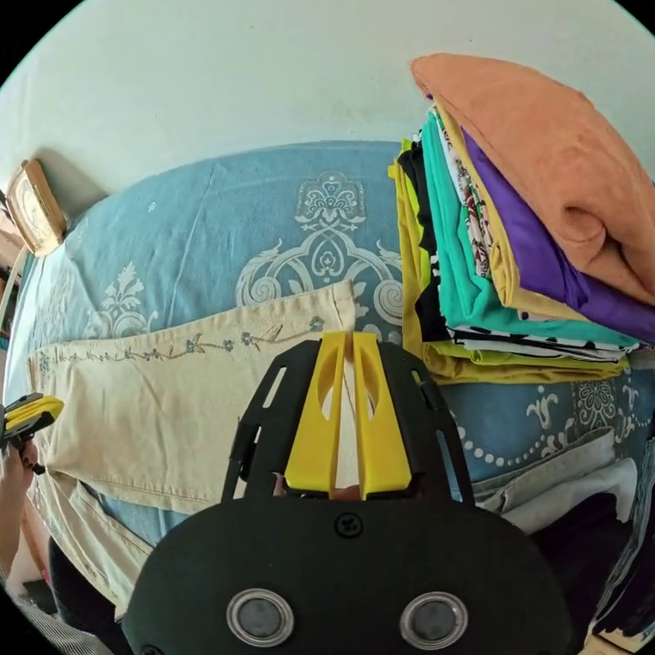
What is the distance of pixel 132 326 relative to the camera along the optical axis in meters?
0.306

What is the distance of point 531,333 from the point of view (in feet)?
0.474

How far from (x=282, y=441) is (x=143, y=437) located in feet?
1.046

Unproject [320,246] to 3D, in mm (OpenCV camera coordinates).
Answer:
(-10, -104, 300)

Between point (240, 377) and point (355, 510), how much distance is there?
9.56 inches

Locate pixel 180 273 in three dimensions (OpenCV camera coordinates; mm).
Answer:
(-219, -81, 317)

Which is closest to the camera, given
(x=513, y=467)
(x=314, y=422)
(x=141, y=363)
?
(x=314, y=422)

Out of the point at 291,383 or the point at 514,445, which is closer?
the point at 291,383

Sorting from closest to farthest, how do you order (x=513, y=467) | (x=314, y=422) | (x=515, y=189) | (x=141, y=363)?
(x=314, y=422), (x=515, y=189), (x=513, y=467), (x=141, y=363)

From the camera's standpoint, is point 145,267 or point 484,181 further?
point 145,267

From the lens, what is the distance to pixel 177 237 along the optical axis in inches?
13.41

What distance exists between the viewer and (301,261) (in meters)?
0.296

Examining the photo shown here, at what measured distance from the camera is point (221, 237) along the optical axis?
32.5cm

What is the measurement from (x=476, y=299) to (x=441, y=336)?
64 mm

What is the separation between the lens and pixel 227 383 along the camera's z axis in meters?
0.261

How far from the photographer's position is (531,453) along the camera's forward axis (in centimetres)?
18.5

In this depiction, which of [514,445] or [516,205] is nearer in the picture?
[516,205]

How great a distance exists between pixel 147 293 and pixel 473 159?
45.2 cm

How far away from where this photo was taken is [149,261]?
0.337 meters

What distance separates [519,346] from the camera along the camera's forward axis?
0.555ft

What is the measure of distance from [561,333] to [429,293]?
0.422ft

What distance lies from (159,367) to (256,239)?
8.61 inches

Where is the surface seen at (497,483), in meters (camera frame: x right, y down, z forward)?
(0.179, 0.166, 0.179)
